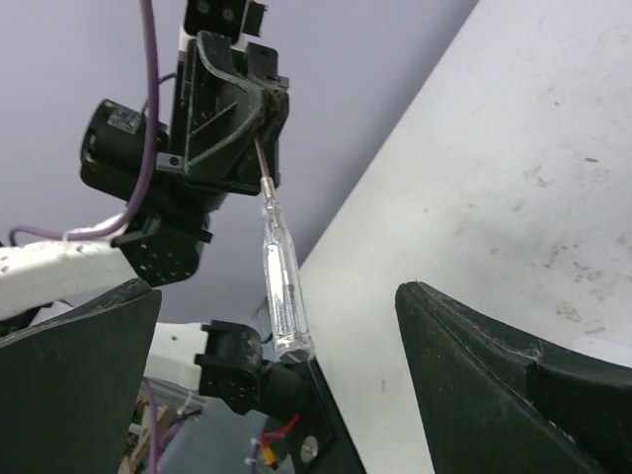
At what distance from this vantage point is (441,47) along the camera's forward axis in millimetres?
763

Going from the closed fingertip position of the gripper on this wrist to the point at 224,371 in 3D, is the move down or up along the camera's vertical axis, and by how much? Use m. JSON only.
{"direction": "down", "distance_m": 0.134}

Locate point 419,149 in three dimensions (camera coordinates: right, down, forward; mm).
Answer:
(149, -127, 637)

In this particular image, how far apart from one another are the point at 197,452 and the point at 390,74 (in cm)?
74.7

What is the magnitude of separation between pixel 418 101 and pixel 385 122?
0.078 meters

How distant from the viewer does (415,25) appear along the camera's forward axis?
2.418 ft

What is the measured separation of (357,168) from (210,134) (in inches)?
22.33

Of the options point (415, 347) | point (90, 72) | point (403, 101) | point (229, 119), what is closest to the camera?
point (415, 347)

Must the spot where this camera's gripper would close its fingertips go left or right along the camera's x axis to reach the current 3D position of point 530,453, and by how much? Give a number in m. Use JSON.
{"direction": "right", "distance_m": 0.049}

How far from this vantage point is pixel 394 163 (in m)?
0.679

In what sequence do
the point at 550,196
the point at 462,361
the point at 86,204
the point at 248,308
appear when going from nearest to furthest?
the point at 462,361 < the point at 550,196 < the point at 86,204 < the point at 248,308

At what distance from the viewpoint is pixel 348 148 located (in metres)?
0.777

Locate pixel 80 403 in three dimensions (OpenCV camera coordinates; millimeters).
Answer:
(-51, 36, 89)

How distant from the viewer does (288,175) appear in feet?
2.519

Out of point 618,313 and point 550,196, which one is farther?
point 550,196

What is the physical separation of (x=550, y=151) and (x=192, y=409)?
0.748 metres

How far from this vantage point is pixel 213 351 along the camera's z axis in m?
0.488

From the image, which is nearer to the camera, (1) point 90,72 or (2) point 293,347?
(2) point 293,347

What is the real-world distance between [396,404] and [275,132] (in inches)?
12.54

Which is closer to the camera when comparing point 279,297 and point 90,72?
point 279,297

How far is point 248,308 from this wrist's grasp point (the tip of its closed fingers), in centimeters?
70.6

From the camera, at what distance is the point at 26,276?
1.282 feet

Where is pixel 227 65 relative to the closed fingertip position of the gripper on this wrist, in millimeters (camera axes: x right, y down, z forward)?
(-40, -122, 108)

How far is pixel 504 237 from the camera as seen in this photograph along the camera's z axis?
421 millimetres

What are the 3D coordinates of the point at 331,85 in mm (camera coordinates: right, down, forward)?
(25, -258, 734)

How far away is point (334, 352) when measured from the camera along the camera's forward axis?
56.1 centimetres

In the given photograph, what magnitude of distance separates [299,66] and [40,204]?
485 millimetres
